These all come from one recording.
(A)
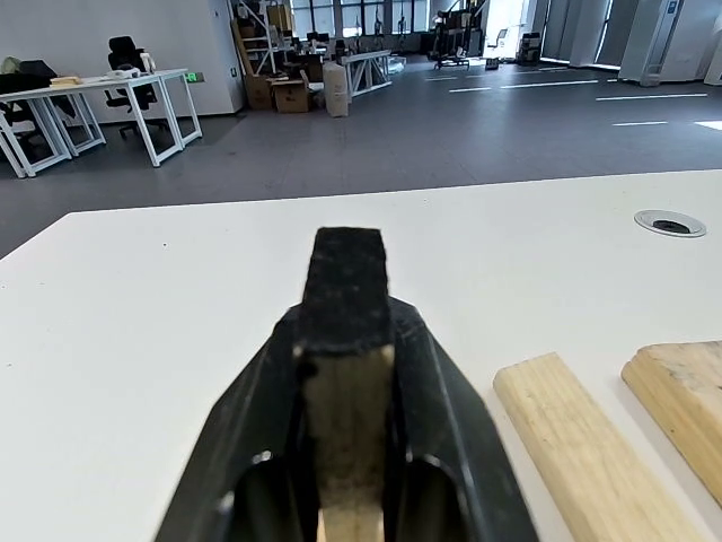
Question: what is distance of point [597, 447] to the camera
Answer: approximately 5.3 inches

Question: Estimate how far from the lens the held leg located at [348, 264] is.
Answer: approximately 2.8 inches

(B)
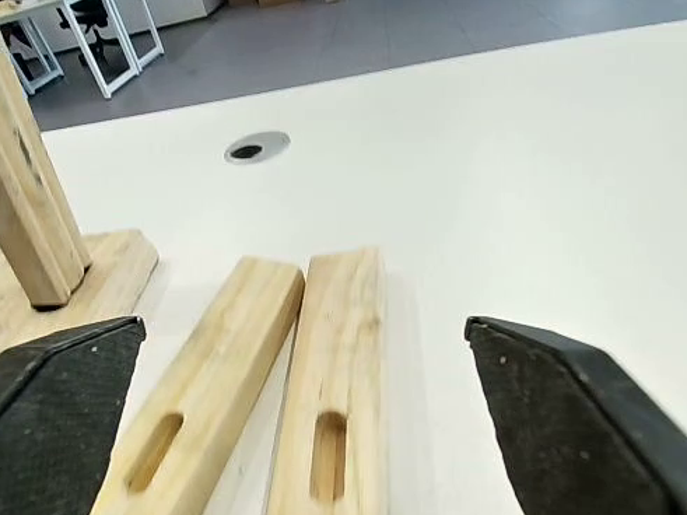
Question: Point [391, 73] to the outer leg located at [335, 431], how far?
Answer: approximately 15.4 inches

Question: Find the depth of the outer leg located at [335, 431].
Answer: approximately 5.5 inches

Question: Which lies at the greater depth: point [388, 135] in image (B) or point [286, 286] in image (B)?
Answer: point [388, 135] in image (B)

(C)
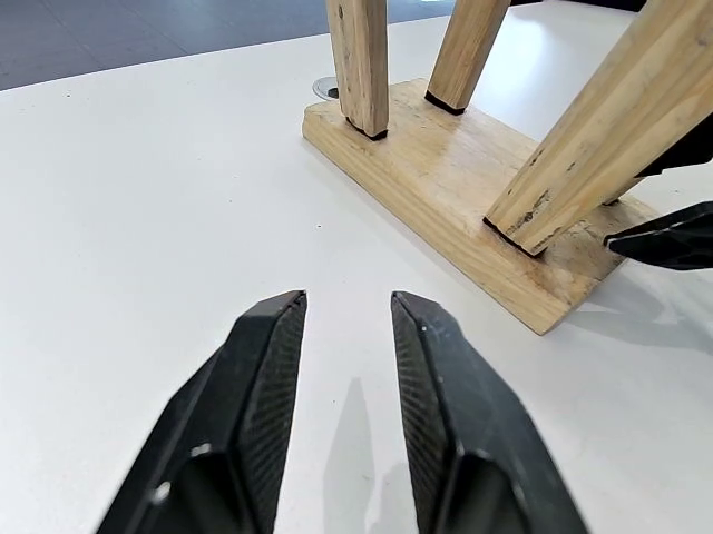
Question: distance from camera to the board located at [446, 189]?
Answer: approximately 8.9 inches

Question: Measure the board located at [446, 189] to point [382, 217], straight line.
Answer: approximately 1.9 inches

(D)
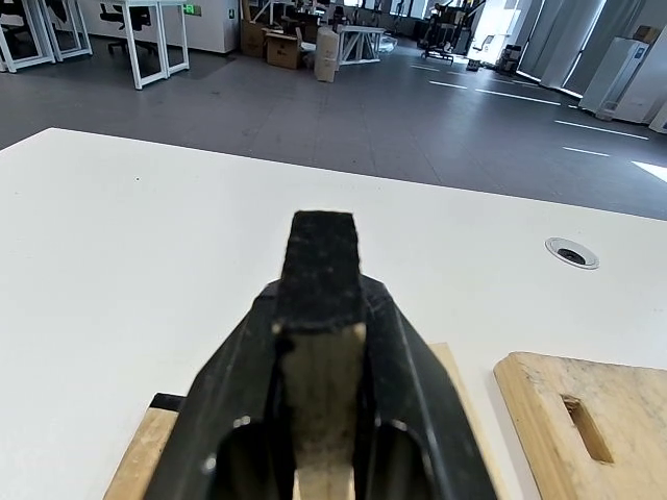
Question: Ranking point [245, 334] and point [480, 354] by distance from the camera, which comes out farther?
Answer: point [480, 354]

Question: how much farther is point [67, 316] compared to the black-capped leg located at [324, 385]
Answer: approximately 6.2 inches

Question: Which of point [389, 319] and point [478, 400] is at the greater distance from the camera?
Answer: point [478, 400]

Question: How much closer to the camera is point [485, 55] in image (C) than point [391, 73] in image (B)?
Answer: 7.3 inches

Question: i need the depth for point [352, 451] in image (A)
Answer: approximately 2.5 inches

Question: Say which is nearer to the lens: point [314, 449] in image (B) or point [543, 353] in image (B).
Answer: point [543, 353] in image (B)

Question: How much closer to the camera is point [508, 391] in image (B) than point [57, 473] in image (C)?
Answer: 1.8 inches

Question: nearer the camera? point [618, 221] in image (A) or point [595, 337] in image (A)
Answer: point [595, 337] in image (A)

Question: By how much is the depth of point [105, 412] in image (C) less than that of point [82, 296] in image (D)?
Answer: 3.4 inches

